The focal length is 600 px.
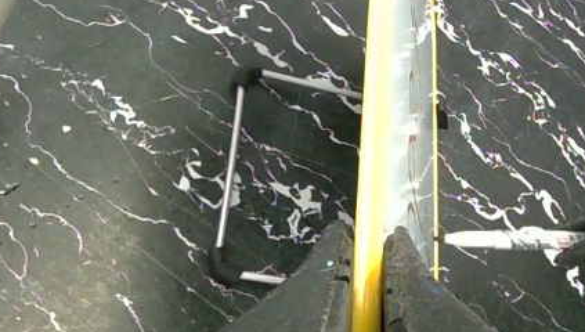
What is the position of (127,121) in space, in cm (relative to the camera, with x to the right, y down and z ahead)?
(-9.9, -2.8, 38.5)

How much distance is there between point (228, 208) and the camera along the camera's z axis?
1.263 ft

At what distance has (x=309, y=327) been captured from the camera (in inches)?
3.19

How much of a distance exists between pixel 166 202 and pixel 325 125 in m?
0.134

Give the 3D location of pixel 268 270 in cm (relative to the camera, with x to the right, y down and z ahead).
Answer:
(-1.3, 6.5, 37.9)

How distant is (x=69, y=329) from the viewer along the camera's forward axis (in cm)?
32.3

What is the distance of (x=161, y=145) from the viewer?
38.6 centimetres

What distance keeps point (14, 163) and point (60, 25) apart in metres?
0.099

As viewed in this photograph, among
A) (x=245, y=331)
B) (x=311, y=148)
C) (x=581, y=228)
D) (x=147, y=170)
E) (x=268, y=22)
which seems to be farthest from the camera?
(x=268, y=22)

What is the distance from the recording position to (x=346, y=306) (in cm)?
9.5

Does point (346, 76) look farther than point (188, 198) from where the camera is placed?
Yes

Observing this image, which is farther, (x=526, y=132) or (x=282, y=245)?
(x=526, y=132)

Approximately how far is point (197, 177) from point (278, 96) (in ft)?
0.300

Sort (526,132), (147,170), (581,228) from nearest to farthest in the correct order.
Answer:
(581,228), (147,170), (526,132)

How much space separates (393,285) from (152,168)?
0.297m

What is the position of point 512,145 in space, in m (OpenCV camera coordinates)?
(0.198, -0.018, 0.518)

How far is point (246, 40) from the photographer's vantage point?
447 mm

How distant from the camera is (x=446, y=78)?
52.0 centimetres

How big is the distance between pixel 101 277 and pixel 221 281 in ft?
0.217

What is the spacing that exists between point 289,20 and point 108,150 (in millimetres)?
180

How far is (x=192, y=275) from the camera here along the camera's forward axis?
35.9 centimetres

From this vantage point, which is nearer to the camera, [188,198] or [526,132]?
[188,198]

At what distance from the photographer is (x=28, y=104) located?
14.39 inches
